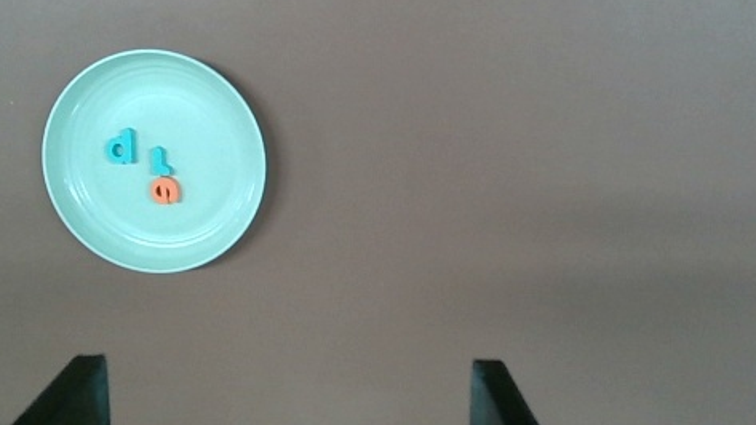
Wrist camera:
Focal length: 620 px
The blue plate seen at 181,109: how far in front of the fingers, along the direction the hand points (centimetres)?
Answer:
about 39.8 cm
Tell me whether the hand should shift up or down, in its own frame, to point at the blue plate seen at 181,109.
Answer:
up
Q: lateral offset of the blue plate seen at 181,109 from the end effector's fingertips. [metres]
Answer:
left 0.124 m
